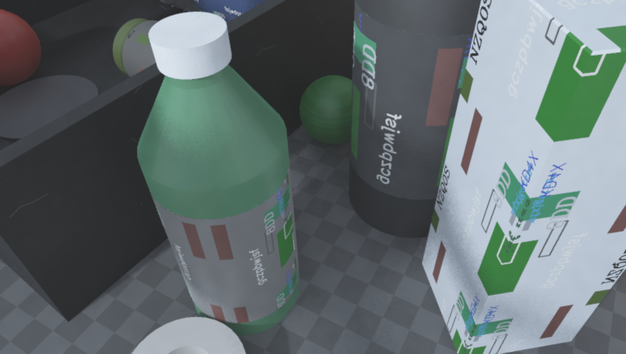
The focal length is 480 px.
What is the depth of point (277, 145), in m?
0.21
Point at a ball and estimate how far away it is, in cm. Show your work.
Position in the image: (328, 109)
Opposite edges: (324, 141), (326, 76)
Size in pixels = √((326 − 324)² + (141 − 76)²) = 65 px
True size ≈ 5.2 cm
Depth = focal length × true size ÷ size in pixels = 480 × 5.2 ÷ 65 = 38.4 cm
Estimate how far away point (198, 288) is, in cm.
25.9
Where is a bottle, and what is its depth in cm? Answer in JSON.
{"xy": [220, 178], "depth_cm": 19.8}
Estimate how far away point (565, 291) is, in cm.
23.2
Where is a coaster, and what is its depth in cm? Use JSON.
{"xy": [41, 103], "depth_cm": 45.4}
